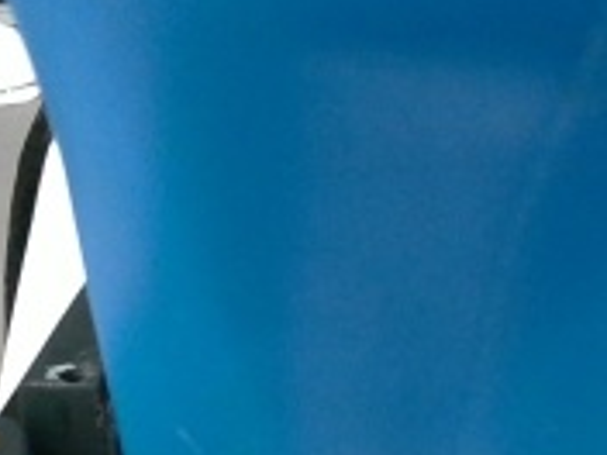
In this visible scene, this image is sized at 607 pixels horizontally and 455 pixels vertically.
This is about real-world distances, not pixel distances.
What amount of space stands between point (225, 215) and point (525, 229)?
1.8cm

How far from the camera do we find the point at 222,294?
5.1 cm

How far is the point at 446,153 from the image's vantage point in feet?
0.139

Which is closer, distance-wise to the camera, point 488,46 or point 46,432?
point 488,46

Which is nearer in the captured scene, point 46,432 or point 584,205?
point 584,205

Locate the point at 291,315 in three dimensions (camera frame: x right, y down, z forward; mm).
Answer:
(-1, 6, 51)

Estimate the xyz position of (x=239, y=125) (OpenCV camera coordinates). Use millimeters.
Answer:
(-4, -6, 42)

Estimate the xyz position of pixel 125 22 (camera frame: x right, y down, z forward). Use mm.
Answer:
(-10, -11, 40)

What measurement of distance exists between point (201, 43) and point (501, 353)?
29 mm

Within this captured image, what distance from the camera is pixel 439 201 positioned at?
0.044 m

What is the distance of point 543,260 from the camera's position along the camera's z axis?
0.048 meters

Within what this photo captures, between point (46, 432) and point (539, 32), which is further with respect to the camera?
point (46, 432)

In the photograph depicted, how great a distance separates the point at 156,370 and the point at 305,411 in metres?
0.012

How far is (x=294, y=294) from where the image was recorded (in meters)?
0.049

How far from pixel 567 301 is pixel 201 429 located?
3.0cm

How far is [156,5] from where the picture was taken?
3.9 centimetres

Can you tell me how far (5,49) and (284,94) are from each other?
6.240 ft

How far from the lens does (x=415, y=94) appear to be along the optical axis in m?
0.040

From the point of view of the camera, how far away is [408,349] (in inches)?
2.03

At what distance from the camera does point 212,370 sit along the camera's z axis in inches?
2.19
